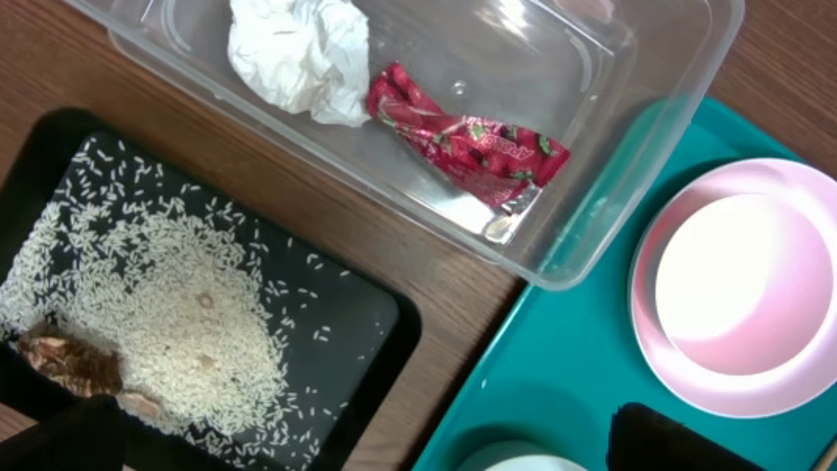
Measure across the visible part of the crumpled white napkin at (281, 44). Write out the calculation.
Physical size ≈ 8.6 cm
Edge pixels: (227, 45), (368, 43)
Apparent size = √((368 - 227)² + (45 - 43)²) = 141 px
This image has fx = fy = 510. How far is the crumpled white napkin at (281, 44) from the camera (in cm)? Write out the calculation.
Distance from the camera = focal length · physical size / apparent size = 510 · 8.6 / 141 = 31.1 cm
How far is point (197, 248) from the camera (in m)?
0.348
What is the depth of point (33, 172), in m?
0.318
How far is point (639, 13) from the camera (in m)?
0.318
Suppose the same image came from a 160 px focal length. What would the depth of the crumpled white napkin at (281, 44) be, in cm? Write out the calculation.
Distance from the camera = focal length · physical size / apparent size = 160 · 8.6 / 141 = 9.8 cm
